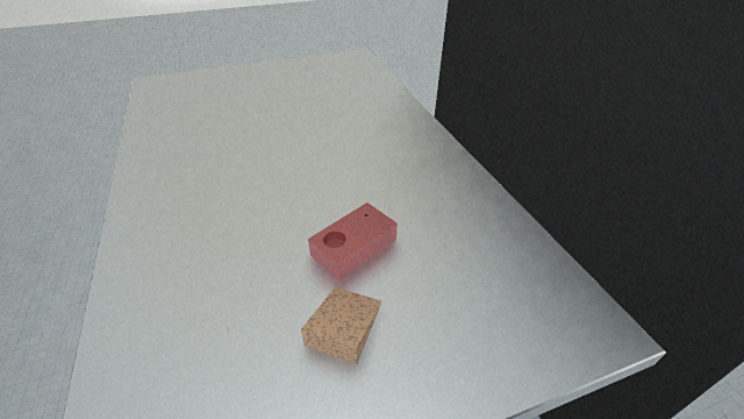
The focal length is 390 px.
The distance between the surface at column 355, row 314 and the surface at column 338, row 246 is 103 mm.
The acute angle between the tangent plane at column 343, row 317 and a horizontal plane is 21°.
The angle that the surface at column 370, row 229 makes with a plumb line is 90°.
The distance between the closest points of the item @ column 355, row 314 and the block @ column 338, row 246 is 10 mm.
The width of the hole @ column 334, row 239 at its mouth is 29 mm.
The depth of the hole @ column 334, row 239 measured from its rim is 14 mm.
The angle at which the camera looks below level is 42°.
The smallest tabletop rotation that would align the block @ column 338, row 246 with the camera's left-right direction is 44°.
